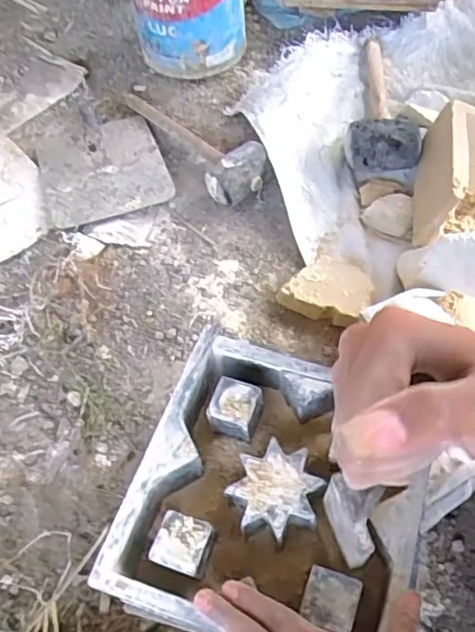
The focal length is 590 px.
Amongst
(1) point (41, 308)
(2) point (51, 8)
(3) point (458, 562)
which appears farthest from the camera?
(2) point (51, 8)

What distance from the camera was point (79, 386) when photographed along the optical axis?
0.679 metres

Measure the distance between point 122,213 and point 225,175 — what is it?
0.149 m

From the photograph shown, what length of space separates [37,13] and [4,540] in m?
0.881

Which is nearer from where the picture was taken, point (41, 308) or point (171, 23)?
point (41, 308)

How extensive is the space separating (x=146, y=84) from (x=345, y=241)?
432mm

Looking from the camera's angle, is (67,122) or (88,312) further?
(67,122)

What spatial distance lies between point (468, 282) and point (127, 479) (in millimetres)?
432

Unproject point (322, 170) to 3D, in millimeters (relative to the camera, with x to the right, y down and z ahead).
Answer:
(124, -210, 827)

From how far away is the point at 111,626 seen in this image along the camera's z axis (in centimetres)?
56.4

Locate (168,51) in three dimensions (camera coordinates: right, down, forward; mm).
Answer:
(-104, -405, 892)

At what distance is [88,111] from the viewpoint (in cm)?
82.8

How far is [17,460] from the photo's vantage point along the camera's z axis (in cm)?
64.8

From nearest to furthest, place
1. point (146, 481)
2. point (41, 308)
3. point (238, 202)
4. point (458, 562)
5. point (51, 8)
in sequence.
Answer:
point (146, 481), point (458, 562), point (41, 308), point (238, 202), point (51, 8)

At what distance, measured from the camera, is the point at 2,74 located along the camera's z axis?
3.212 ft

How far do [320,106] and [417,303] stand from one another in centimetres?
37.4

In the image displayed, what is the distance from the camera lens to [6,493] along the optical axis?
2.068ft

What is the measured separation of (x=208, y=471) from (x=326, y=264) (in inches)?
11.91

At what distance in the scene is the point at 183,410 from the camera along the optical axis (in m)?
0.516

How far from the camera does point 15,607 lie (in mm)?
571

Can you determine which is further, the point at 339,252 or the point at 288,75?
the point at 288,75

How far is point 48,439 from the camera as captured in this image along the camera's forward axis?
0.655 metres

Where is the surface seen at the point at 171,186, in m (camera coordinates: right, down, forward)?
(-0.090, -0.178, 0.808)
